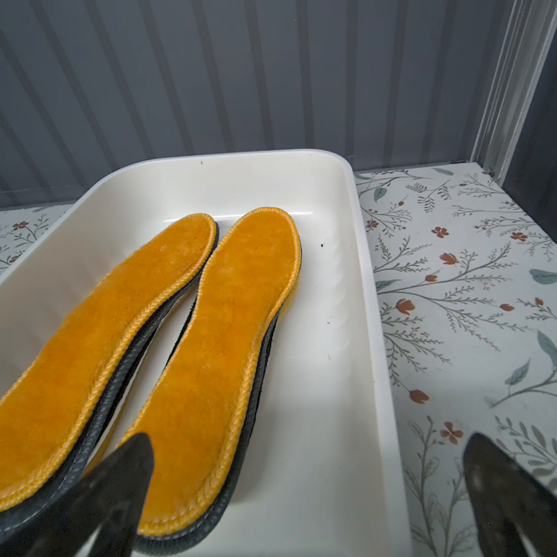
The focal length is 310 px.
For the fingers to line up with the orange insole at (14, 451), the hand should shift sixteen centimetres left.
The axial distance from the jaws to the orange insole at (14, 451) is four centimetres.
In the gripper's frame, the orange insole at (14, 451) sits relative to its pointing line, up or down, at six centimetres down.
